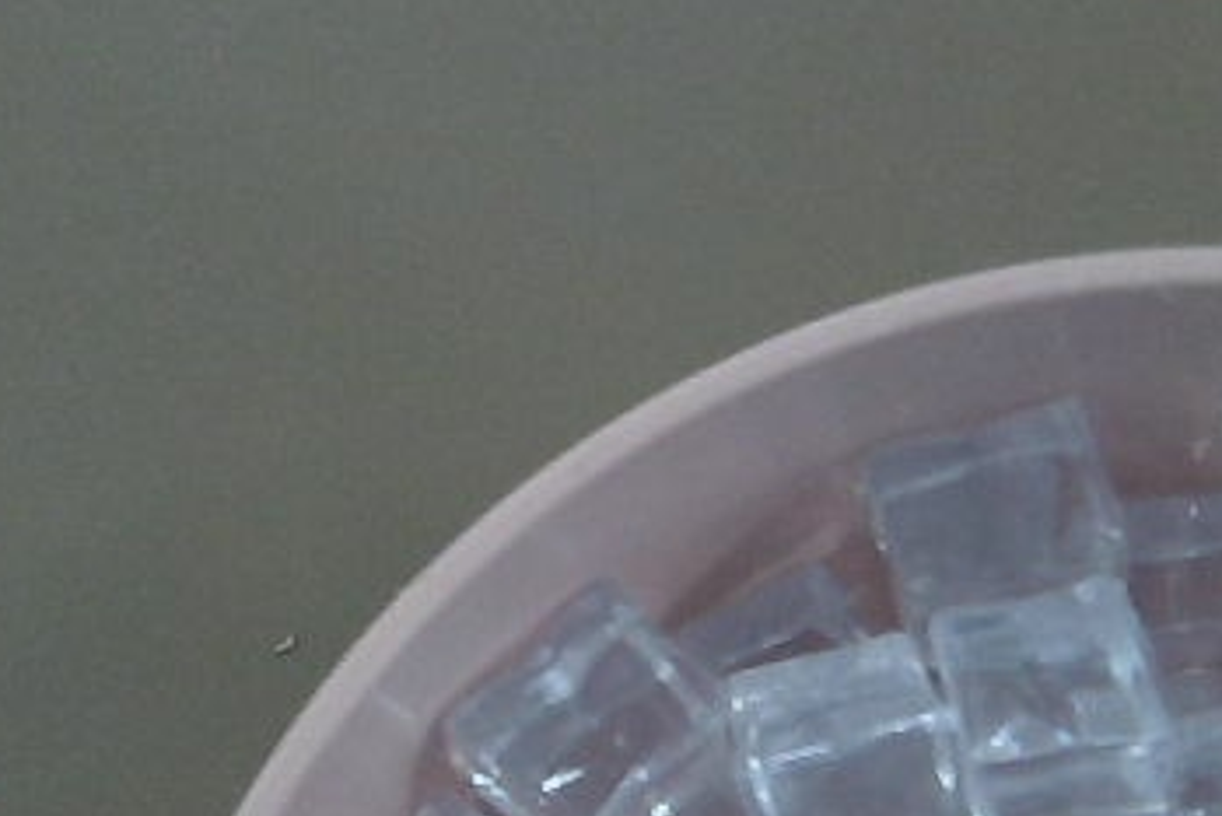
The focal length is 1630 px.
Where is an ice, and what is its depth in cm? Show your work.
Location: (1052, 674)
Edge pixels: (963, 758), (1163, 709)
Apparent size = sqrt((1163 - 963)^2 + (758 - 709)^2) = 206 px
Physical size: about 2.1 cm
Depth = focal length * physical size / apparent size = 1630 * 2.1 / 206 = 16.6 cm
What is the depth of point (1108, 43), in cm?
25.6
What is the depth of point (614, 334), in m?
0.252
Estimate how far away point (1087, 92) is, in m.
0.255
